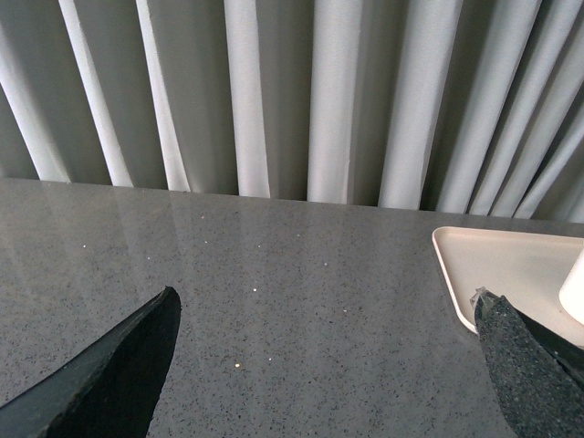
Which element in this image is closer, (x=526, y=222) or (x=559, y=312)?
(x=559, y=312)

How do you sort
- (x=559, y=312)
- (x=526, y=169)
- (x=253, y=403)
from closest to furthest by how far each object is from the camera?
(x=253, y=403) → (x=559, y=312) → (x=526, y=169)

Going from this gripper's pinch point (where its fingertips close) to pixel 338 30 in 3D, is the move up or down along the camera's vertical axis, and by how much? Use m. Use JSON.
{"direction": "up", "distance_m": 0.288}

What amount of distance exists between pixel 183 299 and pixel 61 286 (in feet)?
0.541

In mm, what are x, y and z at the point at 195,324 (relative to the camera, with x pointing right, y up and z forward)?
(-108, -113, 412)

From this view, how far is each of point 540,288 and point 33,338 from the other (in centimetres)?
61.5

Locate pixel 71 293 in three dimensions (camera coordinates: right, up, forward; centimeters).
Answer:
(-27.5, -8.6, 45.2)

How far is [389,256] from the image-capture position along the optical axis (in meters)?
0.531

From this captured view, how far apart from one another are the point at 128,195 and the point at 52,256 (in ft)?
0.639

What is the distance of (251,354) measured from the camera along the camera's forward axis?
1.244 ft

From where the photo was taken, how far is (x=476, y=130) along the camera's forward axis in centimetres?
55.3

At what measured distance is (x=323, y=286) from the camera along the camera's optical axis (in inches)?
18.55

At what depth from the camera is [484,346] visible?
9.4cm

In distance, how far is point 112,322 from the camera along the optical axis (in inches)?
16.27

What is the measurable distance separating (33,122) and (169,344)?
2.425 feet

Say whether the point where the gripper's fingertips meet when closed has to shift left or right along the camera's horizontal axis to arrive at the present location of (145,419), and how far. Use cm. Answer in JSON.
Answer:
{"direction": "left", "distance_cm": 4.2}

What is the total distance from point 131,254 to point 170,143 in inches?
8.37

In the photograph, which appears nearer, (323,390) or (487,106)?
(323,390)

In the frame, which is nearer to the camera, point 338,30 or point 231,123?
point 338,30

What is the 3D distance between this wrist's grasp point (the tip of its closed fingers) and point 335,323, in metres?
0.332

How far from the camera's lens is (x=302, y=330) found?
0.407 meters

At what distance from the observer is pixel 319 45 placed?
519mm

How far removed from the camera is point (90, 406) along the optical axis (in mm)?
63

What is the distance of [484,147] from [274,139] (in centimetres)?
33.6

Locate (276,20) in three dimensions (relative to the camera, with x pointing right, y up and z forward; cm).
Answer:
(-2.1, 29.1, 51.7)

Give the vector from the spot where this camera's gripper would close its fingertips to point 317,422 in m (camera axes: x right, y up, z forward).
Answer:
(0.014, -0.154, 0.218)

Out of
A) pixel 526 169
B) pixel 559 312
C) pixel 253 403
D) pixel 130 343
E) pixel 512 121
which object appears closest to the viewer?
pixel 130 343
